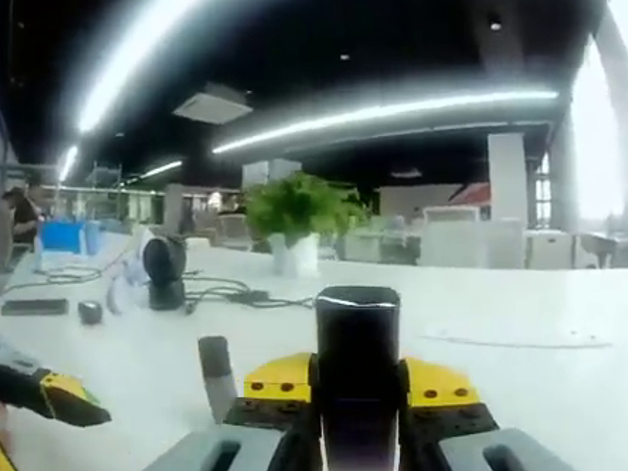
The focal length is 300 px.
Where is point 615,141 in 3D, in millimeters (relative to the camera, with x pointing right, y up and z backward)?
(2487, 763, -1447)

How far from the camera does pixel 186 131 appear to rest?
4517mm

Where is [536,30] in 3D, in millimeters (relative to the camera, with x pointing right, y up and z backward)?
(1898, 1843, -1643)

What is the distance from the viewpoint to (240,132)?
4652mm

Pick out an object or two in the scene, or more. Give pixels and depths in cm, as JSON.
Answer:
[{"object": "cap", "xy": [213, 370], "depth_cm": 20.3}, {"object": "bottle", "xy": [357, 389], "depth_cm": 9.5}, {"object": "potted plant", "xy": [292, 220], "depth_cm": 81.8}]

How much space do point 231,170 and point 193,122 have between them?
1.097 meters

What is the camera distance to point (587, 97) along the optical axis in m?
1.902

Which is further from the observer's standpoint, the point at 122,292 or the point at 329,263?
the point at 329,263

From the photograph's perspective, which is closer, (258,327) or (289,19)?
(258,327)

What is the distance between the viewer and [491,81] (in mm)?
2702

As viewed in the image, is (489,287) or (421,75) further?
(421,75)

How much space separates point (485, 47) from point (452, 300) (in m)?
2.829

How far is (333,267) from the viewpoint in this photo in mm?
1009

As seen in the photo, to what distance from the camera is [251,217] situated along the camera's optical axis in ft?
2.733

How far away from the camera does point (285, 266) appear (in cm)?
88.3

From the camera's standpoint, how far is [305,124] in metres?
4.158

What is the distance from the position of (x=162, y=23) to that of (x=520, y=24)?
3.208m

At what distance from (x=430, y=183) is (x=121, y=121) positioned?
16.965 ft
